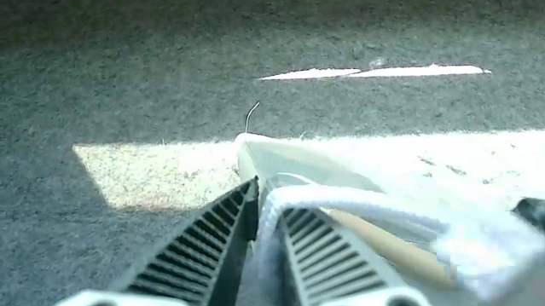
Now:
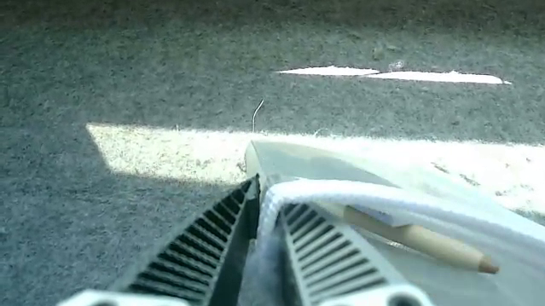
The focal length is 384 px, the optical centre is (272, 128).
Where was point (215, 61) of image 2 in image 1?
[197, 73]
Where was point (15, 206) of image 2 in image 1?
[5, 233]
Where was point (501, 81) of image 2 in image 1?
[481, 70]
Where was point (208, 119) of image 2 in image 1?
[193, 131]
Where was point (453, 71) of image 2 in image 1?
[433, 64]
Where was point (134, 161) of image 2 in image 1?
[122, 179]
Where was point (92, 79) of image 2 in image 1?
[76, 101]
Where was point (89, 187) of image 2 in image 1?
[78, 208]
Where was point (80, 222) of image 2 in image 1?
[71, 244]
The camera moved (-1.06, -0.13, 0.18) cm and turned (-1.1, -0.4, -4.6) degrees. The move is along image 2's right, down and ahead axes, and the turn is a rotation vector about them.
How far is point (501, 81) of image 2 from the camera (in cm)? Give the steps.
Same point in image 1: (481, 70)
Lens distortion: small
With the camera's turn undone = (481, 70) rotated by (1.1, 0.4, 4.6) degrees = (489, 79)
Disparity in x = 489 - 501 = -12 px
Pixels from centre = 489 - 272 = 217 px
Depth = (focal length · move right - pixels from centre · move ahead) / disparity = (384 · (-1.06) - 217 · 0.18) / (-12) = (-407.04 - 39.06) / (-12) = -446.1 / (-12) = 37.2 cm
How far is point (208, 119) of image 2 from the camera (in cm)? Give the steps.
Same point in image 1: (193, 131)
Lens distortion: small
With the camera's turn undone = (193, 131) rotated by (1.1, 0.4, 4.6) degrees = (196, 117)
Disparity in x = 196 - 208 = -12 px
Pixels from centre = 196 - 272 = -76 px
Depth = (focal length · move right - pixels from centre · move ahead) / disparity = (384 · (-1.06) - (-76) · 0.18) / (-12) = (-407.04 - (-13.68)) / (-12) = -393.36 / (-12) = 32.8 cm
